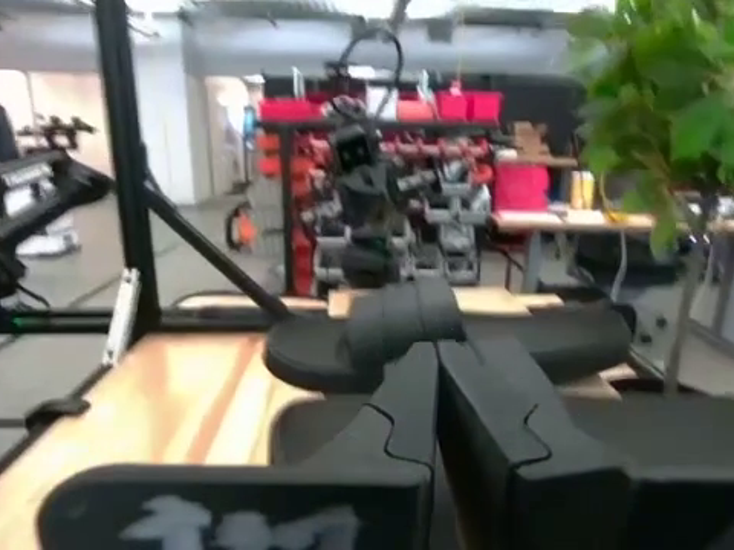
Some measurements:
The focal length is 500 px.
Find any slides and give the pixel.
(x=398, y=336)
Camera distance of the spot at (x=81, y=457)? Answer in a sentence.
The camera is 1.6 feet from the spot at (x=81, y=457).
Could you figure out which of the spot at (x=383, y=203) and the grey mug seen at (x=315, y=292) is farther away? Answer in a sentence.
I can't answer that: there isn't a grey mug in the photo.
camera to the spot at (x=523, y=101) distance pls
Tell me briefly.
13.7 feet from the camera.
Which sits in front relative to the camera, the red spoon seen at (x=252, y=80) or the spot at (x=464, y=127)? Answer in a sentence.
The camera can't see the red spoon from here.
